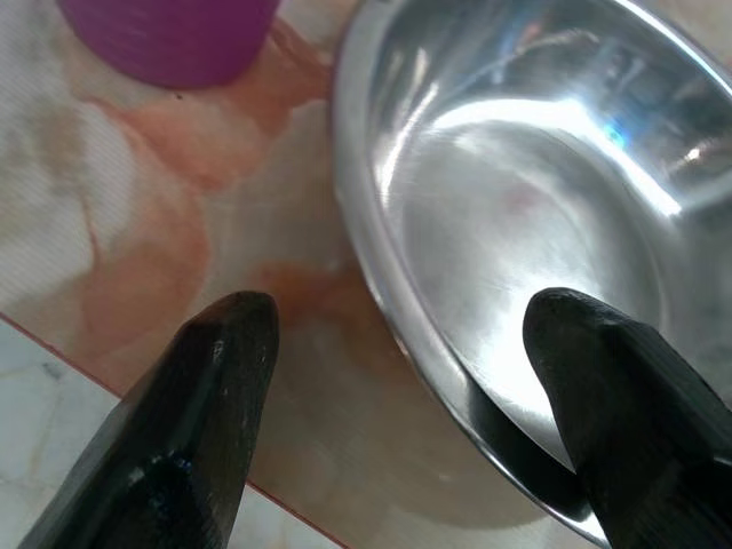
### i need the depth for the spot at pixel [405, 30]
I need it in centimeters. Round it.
12 cm from the camera.

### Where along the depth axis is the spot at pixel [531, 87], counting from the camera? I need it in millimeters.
Looks like 162 mm.

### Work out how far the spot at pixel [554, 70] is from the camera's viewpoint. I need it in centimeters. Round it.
About 16 cm from the camera.

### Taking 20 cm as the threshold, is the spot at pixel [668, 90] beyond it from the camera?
No.

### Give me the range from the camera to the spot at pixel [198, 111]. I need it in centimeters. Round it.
That's 13 cm.

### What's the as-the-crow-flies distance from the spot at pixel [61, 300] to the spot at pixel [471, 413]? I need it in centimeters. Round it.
I'd say 9 cm.

